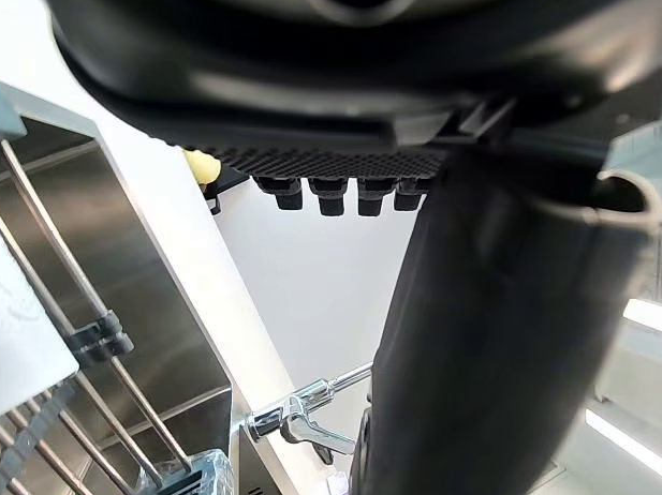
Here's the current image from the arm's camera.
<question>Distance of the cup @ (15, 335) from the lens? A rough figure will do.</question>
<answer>17 centimeters.</answer>
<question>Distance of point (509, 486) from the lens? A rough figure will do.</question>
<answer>5 centimeters.</answer>
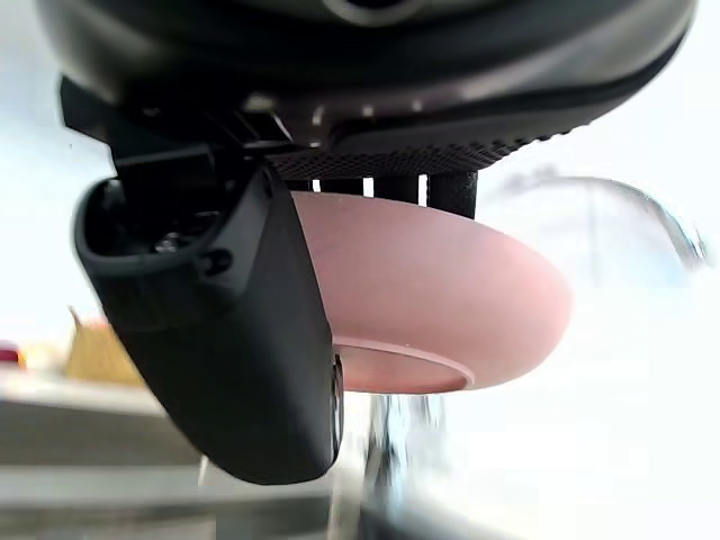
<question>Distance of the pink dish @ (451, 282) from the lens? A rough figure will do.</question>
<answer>9 centimeters.</answer>
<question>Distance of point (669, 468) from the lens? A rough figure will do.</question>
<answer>24 centimeters.</answer>
